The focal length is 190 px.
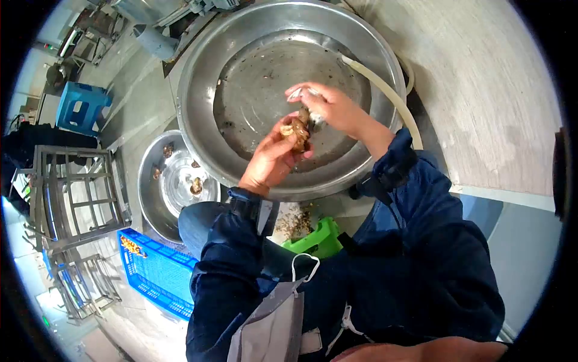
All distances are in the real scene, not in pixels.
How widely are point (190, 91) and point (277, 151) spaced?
0.472m

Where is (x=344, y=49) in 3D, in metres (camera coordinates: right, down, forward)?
(0.240, -0.498, 0.586)

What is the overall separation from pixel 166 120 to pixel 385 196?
1109 millimetres

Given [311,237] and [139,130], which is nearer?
[311,237]

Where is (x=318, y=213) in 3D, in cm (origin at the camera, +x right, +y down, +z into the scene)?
(15.7, 17.9, 82.6)

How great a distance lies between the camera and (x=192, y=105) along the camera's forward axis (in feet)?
1.852

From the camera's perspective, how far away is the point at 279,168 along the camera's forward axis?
0.353 meters

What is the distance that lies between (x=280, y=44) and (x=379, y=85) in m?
0.425

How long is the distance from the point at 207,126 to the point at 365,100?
1.921 ft

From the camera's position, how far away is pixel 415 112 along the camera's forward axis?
0.767 m

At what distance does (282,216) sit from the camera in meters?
0.838

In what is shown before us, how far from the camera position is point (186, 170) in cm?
84.8

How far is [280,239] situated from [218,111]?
0.631 meters

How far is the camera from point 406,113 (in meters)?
0.428

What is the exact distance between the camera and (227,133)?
0.656 meters

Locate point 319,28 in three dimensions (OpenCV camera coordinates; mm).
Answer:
(144, -600, 577)

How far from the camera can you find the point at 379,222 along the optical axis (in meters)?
0.381

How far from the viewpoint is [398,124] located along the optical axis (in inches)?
17.86

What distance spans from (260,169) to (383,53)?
564mm
